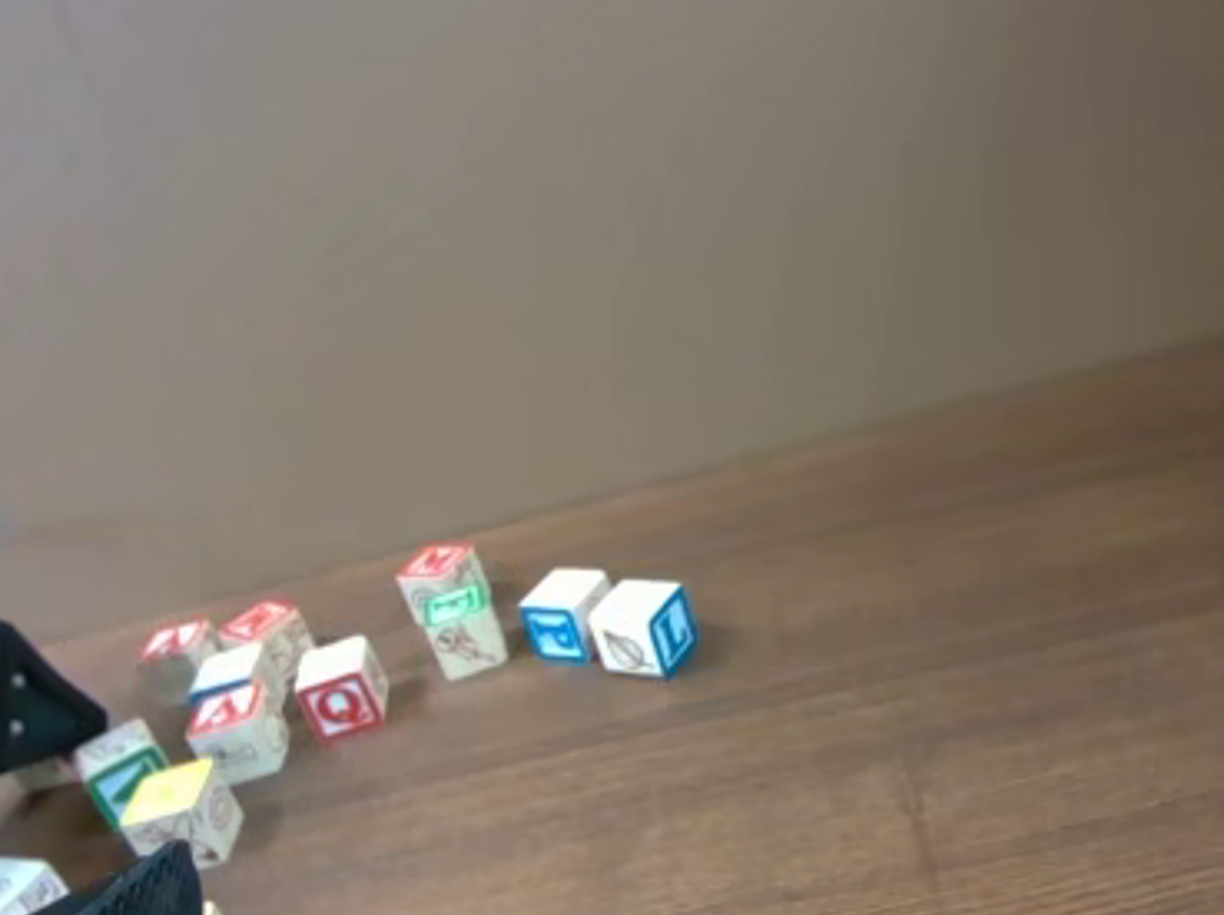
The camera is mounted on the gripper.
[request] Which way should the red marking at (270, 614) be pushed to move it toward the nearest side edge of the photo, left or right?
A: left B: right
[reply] A
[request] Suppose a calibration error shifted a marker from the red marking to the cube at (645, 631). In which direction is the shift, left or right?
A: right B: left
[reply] A
